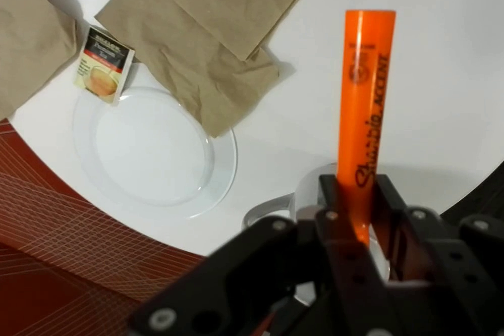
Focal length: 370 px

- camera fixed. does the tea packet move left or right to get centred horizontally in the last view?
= right
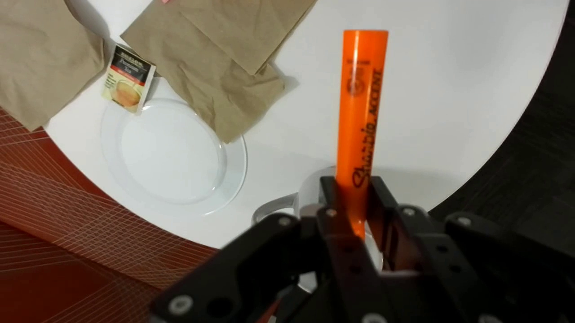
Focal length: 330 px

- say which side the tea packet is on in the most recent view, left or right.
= left
